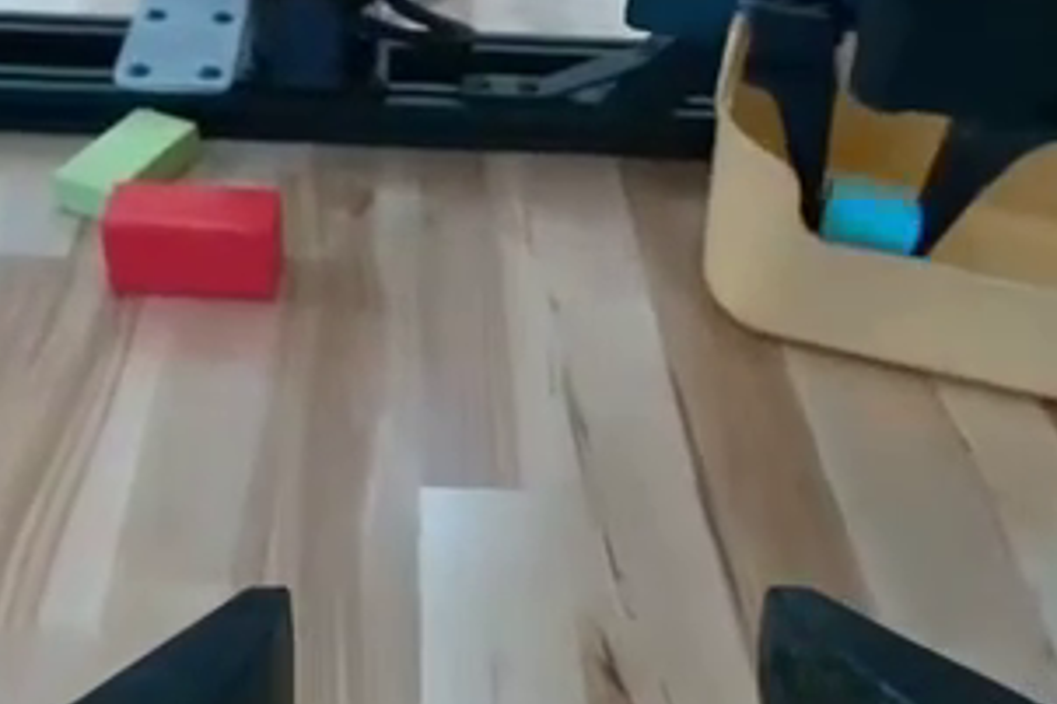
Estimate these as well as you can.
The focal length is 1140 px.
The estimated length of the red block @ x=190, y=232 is 0.06 m.
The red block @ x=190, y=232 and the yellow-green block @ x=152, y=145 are 0.08 m apart.
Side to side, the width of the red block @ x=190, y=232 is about 0.04 m.
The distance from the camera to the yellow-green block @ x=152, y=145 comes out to 0.46 m.
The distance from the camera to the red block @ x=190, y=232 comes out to 0.40 m.
